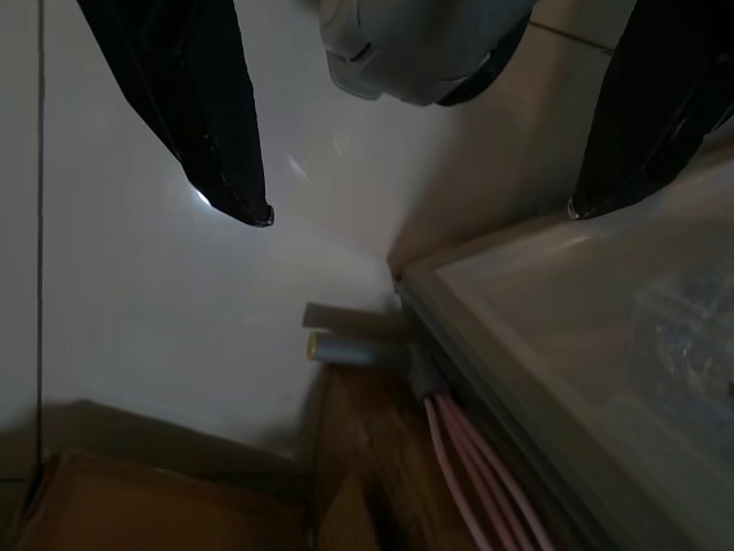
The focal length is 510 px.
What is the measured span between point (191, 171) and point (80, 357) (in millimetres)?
505

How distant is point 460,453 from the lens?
1.362ft

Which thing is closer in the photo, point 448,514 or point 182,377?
point 448,514

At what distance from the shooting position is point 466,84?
0.834ft

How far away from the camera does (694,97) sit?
7.4 cm

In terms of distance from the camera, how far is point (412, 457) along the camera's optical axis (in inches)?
16.66

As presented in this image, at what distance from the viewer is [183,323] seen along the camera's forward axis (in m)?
0.523

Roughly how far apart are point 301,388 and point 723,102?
54.9 centimetres

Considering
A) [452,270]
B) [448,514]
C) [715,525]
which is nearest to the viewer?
[715,525]

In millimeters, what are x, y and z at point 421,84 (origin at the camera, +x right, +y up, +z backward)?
(26, 90, -243)

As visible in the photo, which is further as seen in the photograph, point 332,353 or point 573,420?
point 332,353

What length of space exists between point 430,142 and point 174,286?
29.2 cm

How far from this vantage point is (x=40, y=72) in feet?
1.359

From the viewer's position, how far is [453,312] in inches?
17.59

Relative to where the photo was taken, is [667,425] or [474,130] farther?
[474,130]

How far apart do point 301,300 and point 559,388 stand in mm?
296

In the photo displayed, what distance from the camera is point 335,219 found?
1.702 ft

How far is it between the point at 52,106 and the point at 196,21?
43.9 centimetres

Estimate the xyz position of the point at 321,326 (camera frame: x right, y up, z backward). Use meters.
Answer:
(-0.050, -0.056, -0.561)

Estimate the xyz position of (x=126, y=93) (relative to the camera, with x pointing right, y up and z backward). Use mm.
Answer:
(-35, 27, -76)

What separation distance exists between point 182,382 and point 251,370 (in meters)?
0.074

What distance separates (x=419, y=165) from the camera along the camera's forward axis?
0.519m

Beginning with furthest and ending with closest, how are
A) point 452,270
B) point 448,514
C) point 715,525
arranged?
1. point 452,270
2. point 448,514
3. point 715,525
